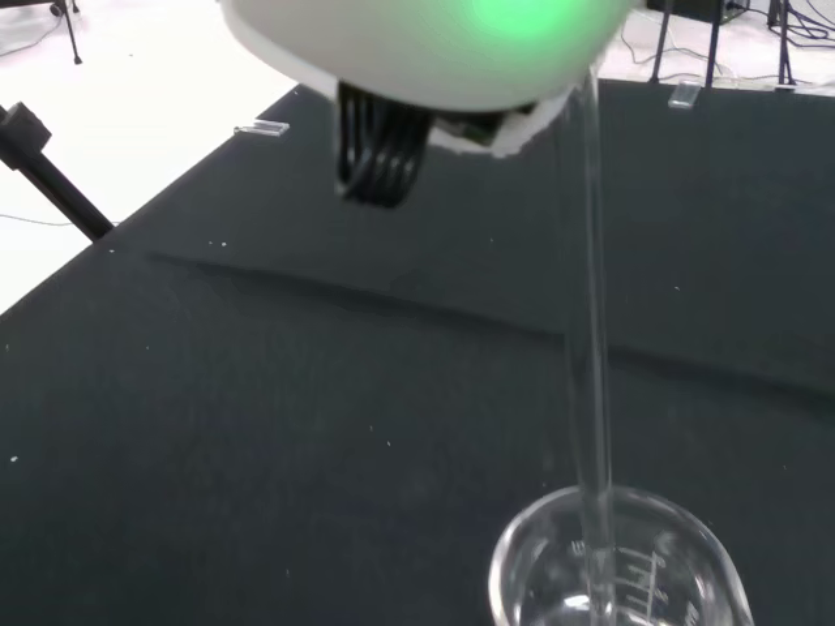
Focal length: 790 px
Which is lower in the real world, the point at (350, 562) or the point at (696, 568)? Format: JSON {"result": "point at (350, 562)"}
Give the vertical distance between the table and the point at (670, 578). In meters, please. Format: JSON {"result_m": 0.068}
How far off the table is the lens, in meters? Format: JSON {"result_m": 0.296}
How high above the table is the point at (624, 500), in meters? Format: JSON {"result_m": 0.093}
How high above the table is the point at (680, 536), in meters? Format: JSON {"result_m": 0.090}
